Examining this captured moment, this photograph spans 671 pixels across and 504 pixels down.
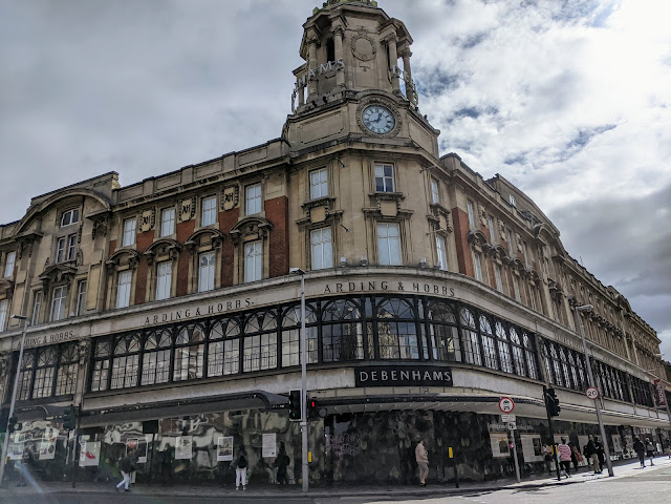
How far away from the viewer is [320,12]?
36344 millimetres

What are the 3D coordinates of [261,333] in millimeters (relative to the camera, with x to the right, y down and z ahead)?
(-3835, 4216, 28125)

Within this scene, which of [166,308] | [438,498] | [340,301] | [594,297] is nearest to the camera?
[438,498]

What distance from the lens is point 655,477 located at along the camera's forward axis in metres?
21.8

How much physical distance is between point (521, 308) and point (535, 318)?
3069 mm

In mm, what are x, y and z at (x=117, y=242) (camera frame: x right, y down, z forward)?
(-14460, -662, 36031)

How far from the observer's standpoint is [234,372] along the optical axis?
93.1 feet

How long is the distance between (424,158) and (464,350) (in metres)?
10.8

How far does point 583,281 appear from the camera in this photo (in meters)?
56.3

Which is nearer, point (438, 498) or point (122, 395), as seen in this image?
point (438, 498)

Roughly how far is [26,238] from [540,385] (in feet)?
123

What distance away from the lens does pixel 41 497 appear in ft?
73.9

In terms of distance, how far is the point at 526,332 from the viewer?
3584 centimetres

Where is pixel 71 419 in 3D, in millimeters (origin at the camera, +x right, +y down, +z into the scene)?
(-13164, 8348, 27062)

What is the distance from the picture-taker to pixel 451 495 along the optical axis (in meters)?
20.4

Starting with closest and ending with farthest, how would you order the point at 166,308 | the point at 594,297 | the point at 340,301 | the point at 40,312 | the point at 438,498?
the point at 438,498 < the point at 340,301 < the point at 166,308 < the point at 40,312 < the point at 594,297

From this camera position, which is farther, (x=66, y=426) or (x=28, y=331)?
(x=28, y=331)

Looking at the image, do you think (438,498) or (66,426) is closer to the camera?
(438,498)

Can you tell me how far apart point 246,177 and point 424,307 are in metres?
13.1

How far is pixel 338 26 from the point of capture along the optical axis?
3516 centimetres

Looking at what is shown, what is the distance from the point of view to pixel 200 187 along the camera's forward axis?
110ft

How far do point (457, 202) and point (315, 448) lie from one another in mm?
16789

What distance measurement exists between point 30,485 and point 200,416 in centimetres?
1117
